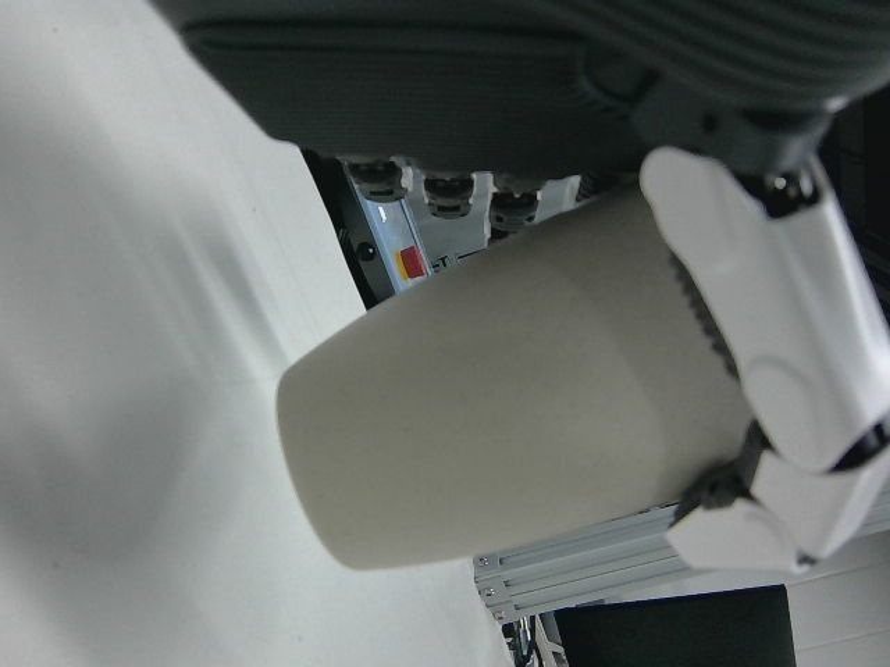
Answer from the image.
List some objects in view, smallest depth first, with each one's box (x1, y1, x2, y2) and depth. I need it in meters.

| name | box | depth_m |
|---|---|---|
| aluminum profile frame | [474, 485, 890, 623] | 0.561 |
| black monitor | [555, 586, 795, 667] | 0.898 |

